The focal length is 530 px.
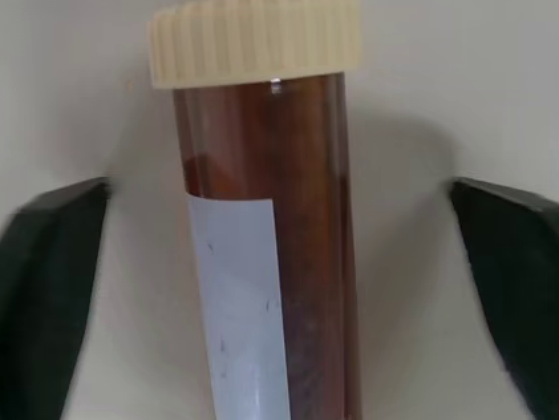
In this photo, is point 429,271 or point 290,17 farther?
point 429,271

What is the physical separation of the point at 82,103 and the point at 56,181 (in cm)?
1.6

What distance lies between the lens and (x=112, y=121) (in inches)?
3.72

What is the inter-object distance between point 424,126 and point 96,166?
0.062 metres

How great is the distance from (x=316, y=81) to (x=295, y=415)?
5.3cm

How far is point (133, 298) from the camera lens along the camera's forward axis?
10.1 centimetres

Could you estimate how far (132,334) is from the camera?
10.1 centimetres

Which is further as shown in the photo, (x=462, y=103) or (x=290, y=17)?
(x=462, y=103)

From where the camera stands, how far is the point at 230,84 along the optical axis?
70mm

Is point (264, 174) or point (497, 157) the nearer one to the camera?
point (264, 174)

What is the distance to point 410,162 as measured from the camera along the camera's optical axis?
0.327 ft

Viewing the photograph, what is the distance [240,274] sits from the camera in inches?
3.10

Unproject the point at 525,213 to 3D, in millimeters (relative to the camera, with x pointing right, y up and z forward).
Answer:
(36, 0, 81)

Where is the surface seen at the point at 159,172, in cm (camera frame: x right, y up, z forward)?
(-2.3, 0.7, 9.7)

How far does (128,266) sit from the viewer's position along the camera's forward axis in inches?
3.95

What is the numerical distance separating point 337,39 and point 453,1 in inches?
1.31

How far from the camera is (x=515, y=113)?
99 millimetres

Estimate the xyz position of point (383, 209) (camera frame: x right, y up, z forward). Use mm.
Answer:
(19, 0, 101)

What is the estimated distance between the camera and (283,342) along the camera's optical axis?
8.2 centimetres

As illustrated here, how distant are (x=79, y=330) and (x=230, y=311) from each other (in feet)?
0.084
